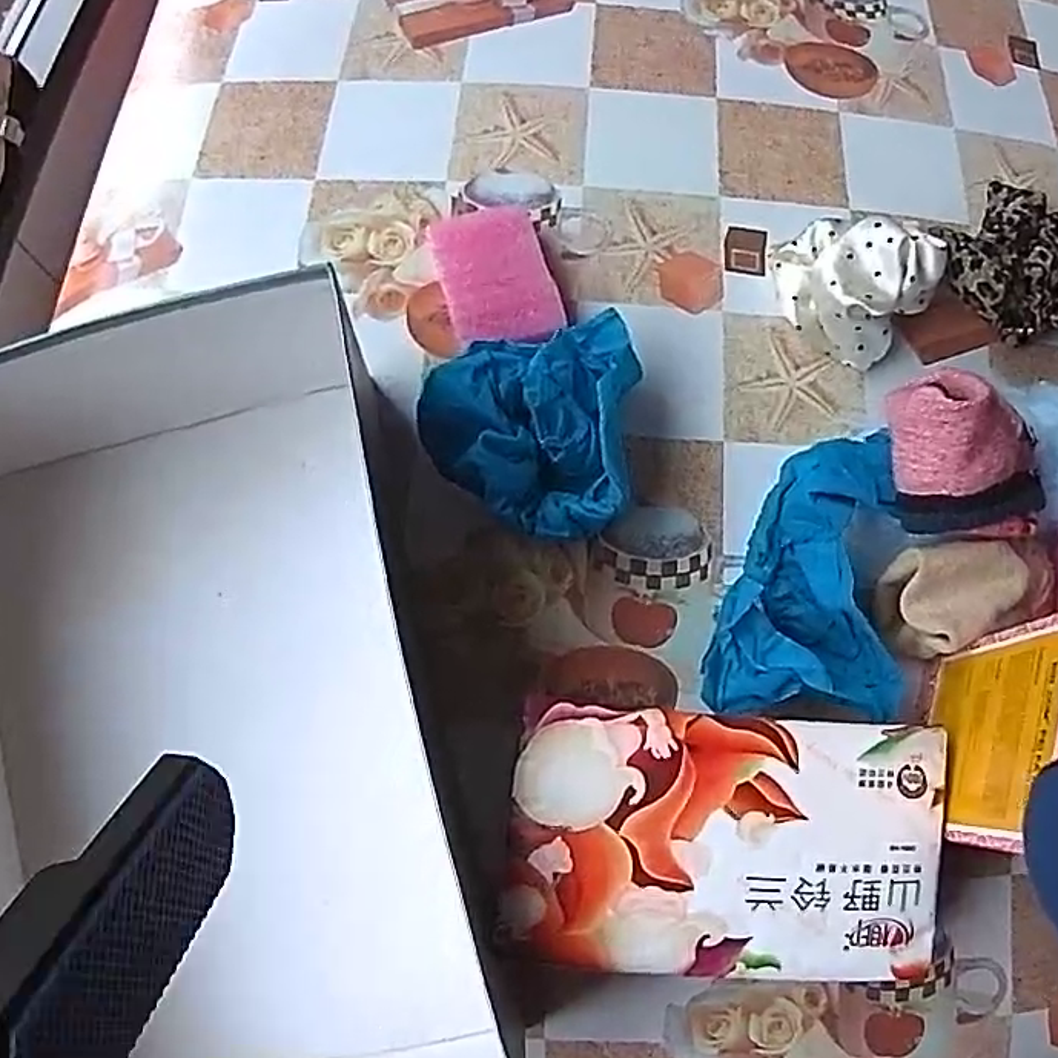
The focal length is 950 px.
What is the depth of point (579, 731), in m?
0.304
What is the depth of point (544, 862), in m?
0.287
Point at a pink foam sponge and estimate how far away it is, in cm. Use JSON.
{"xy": [490, 261], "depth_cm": 39.3}
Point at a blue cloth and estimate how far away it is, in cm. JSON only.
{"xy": [515, 421], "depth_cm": 35.4}
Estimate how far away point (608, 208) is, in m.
0.429
